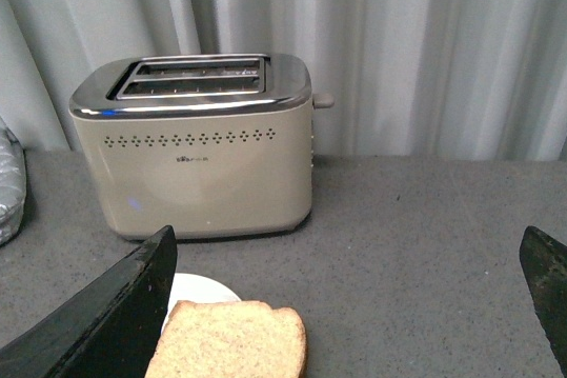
Is the plate at x=194, y=287 neither left of the centre nor in the exact middle of the photo?
a) no
b) yes
a

To tow the toaster toward the nearer side edge of the picture, do you pull it right?
a) no
b) yes
a

